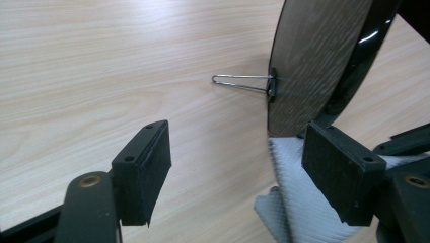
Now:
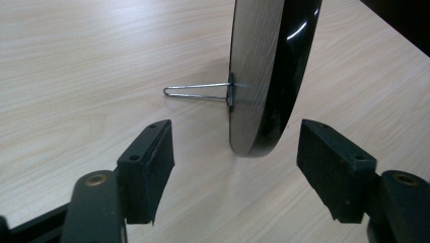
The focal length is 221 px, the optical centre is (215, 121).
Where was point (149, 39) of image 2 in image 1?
[199, 31]
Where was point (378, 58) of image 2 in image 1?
[410, 67]
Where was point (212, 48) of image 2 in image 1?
[254, 43]
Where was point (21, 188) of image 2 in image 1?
[97, 146]
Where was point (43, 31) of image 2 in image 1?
[111, 16]
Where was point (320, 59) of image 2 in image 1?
hidden
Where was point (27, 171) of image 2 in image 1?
[101, 133]
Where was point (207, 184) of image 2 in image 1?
[247, 163]
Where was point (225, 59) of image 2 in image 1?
[266, 54]
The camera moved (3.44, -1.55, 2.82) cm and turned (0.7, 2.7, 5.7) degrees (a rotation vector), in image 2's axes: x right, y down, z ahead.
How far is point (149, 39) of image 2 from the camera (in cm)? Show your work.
Same point in image 1: (199, 31)
Lens distortion: small
Corrected for the turn = (199, 31) rotated by (-0.7, -2.7, -5.7) degrees = (180, 36)
Parallax in x = 180 - 149 = 31 px
Pixels from centre = 180 - 215 = -35 px
Depth = (focal length · move right - pixels from centre · move ahead) / parallax = (221 · 3.44 - (-35) · 2.82) / 31 = (760.24 - (-98.7)) / 31 = 858.94 / 31 = 27.7 cm
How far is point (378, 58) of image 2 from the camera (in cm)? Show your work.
Same point in image 1: (410, 67)
Lens distortion: small
Corrected for the turn = (410, 67) rotated by (-0.7, -2.7, -5.7) degrees = (386, 54)
Parallax in x = 386 - 378 = 8 px, too small to triangulate
Depth by eye ≈ 38.4 cm
